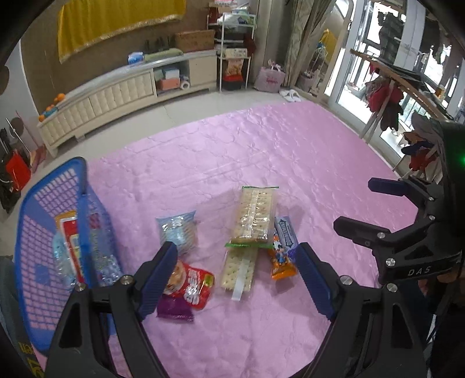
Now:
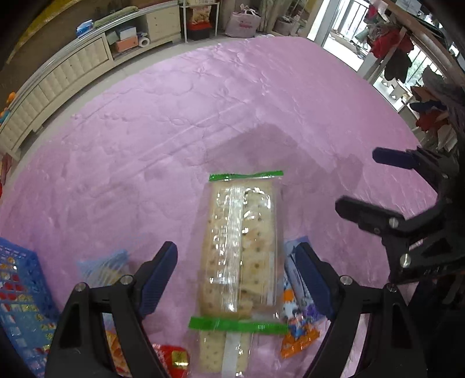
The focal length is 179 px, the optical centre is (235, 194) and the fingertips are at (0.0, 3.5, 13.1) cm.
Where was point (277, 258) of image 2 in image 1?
[271, 219]
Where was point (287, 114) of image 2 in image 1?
[287, 160]
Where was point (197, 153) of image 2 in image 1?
[236, 175]
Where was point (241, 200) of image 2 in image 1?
[257, 196]
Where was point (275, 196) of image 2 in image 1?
[274, 196]
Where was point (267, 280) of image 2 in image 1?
[268, 226]
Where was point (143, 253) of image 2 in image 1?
[202, 217]
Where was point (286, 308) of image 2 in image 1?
[274, 244]
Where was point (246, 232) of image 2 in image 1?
[257, 208]
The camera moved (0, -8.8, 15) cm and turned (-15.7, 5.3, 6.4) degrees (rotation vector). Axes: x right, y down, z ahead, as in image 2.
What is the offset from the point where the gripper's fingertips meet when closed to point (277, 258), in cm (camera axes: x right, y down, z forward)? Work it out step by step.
Same point in image 1: (271, 219)
Lens distortion: small
With the camera's turn undone = (271, 219) rotated by (15.7, -5.3, -6.4) degrees = (254, 166)
Disparity in y = 166 - 258 = -92 px
Pixels from centre = 166 - 194 = -28 px
Depth = (focal length * move down - pixels from centre * move ahead) / disparity = (179 * (-8.8) - (-28) * 15) / (-92) = (-1575.2 - (-420)) / (-92) = -1155.2 / (-92) = 12.6 cm
Right of the camera: about 3.1 cm
Down from the camera: about 4.7 cm
Offset = (right, down, depth) - fingertips = (3.1, 4.7, 12.6) - (0.0, 3.5, 13.1) = (3.1, 1.2, -0.5) cm
Between the fingers? maybe
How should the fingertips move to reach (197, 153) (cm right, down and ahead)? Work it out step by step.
Same point in image 1: (236, 175)
Lens distortion: small
With the camera's turn undone = (236, 175) rotated by (15.7, -5.3, -6.4) degrees = (214, 123)
Disparity in y = 123 - 153 = -30 px
Pixels from centre = 123 - 194 = -71 px
Depth = (focal length * move down - pixels from centre * move ahead) / disparity = (179 * (-8.8) - (-71) * 15) / (-30) = (-1575.2 - (-1065)) / (-30) = -510.2 / (-30) = 17.0 cm
Right of the camera: about -3.7 cm
Down from the camera: about -4.1 cm
Offset = (right, down, depth) - fingertips = (-3.7, -4.1, 17.0) - (0.0, 3.5, 13.1) = (-3.7, -7.6, 3.9) cm
Between the fingers? no
